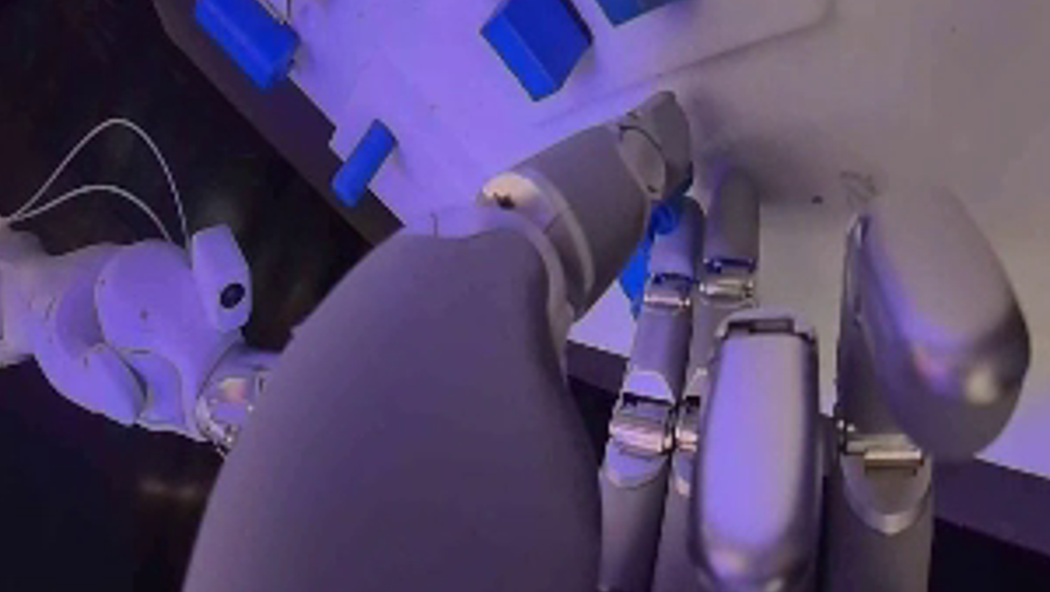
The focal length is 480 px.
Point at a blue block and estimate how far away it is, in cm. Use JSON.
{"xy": [537, 29], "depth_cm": 10.8}
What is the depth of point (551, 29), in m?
0.110
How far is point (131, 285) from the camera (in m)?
0.254
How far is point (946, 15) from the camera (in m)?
0.064
